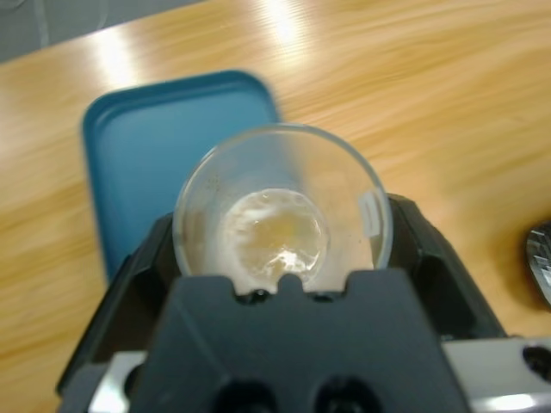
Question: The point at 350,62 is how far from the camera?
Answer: approximately 254 mm

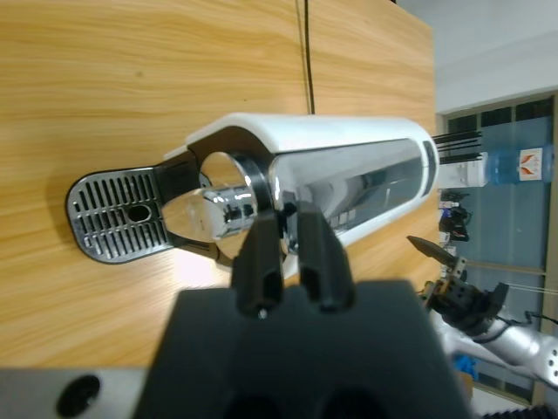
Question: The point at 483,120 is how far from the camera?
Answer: approximately 2220 mm

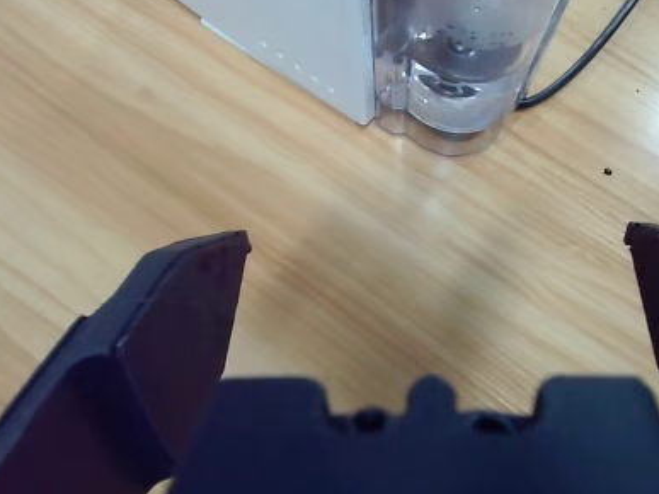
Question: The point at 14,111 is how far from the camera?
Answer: approximately 323 mm

